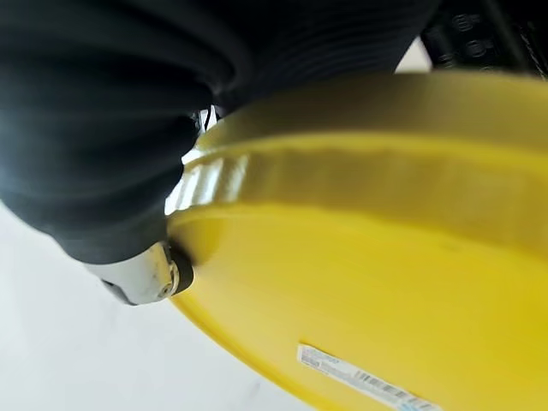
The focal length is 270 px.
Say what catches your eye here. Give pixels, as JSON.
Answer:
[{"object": "plate", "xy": [385, 283]}]

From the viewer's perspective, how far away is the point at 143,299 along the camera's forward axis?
11.0 cm

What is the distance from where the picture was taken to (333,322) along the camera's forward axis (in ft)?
0.54

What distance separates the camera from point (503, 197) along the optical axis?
47 millimetres

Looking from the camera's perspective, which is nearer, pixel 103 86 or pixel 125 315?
pixel 103 86

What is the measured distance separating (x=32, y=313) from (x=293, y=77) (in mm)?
797

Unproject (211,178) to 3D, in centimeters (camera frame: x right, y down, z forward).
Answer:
(-1.5, -1.3, 8.2)

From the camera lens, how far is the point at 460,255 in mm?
99

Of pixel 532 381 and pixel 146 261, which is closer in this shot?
pixel 146 261

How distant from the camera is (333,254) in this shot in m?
0.12

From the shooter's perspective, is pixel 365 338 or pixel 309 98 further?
pixel 365 338

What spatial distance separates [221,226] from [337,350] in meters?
0.13

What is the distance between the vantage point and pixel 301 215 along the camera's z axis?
0.06 meters

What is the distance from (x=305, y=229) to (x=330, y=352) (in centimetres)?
12.3

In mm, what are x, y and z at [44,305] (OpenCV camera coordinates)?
(-504, 195, 621)

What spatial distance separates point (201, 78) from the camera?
0.06 metres

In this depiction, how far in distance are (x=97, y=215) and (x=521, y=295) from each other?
14.3cm

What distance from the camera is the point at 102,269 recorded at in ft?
0.28
